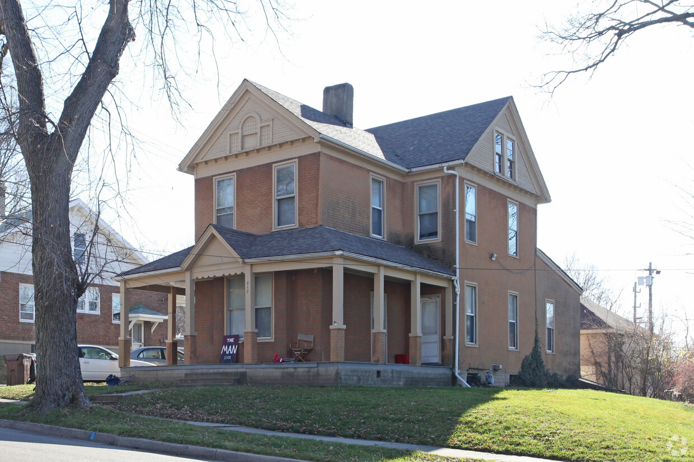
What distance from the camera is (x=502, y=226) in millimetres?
26078

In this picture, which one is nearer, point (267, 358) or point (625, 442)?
point (625, 442)

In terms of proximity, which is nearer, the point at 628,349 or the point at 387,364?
the point at 387,364

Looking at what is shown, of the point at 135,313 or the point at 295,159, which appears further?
the point at 135,313

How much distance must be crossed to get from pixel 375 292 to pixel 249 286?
3.46m

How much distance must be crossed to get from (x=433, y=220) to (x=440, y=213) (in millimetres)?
444

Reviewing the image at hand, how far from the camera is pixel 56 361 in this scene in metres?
14.2

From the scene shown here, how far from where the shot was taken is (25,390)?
18.5 meters

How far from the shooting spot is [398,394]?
51.4 ft

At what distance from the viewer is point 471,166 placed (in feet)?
78.6

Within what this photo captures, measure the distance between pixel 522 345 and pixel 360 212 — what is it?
8.86 meters

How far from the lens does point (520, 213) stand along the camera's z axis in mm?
27422

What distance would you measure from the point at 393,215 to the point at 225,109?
260 inches

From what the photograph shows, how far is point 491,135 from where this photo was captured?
25.5 meters

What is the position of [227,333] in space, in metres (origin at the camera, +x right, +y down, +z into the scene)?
(-3.68, 3.14, 22.05)

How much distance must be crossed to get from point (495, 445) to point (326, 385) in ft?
22.7

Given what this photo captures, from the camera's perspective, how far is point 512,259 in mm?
26641

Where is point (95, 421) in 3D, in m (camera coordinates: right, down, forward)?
(-4.52, 3.43, 12.91)

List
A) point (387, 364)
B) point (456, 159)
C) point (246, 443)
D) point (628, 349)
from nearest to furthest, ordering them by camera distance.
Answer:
point (246, 443)
point (387, 364)
point (456, 159)
point (628, 349)

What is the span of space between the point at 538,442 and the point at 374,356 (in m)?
8.47

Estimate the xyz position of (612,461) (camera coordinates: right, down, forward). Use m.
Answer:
(3.91, 3.39, 10.55)

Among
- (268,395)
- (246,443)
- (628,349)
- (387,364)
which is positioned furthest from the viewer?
(628,349)

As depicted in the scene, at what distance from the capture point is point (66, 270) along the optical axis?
1394 centimetres
